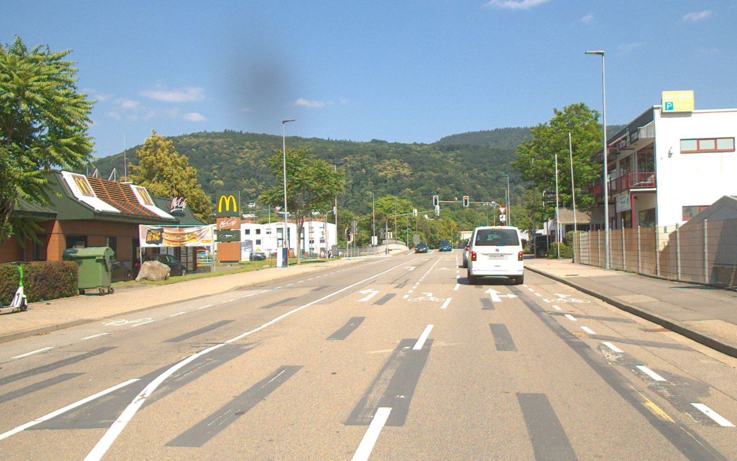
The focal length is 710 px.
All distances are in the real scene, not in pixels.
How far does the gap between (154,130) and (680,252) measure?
6085 cm

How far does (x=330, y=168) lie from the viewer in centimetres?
5498

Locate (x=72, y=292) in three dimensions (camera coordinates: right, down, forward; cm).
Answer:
(-873, 175, 2131)

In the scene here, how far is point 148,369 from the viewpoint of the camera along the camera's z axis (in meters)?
9.01

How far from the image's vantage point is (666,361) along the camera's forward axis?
894 centimetres

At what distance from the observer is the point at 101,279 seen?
22.2 metres

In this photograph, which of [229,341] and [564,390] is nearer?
[564,390]

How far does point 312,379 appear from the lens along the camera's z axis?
7.98 m

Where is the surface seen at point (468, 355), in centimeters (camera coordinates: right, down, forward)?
(130, 156, 922)

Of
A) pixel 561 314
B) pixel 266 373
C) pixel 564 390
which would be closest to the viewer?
pixel 564 390

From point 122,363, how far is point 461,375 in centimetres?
468

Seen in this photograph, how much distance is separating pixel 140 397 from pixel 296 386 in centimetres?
157

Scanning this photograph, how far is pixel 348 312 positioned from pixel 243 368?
637cm

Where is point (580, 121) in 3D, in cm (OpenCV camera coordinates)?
(1594, -778, 5295)

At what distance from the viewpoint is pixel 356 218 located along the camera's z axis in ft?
218

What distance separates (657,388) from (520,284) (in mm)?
15617

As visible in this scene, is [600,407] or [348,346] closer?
[600,407]

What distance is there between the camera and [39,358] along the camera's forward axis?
35.1 feet

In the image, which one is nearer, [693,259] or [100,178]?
[693,259]

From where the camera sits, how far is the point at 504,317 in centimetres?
1365

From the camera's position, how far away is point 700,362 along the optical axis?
8787 millimetres

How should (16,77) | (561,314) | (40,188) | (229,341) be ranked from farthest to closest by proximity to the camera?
(40,188) > (16,77) > (561,314) > (229,341)

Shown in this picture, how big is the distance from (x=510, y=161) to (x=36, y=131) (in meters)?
39.4
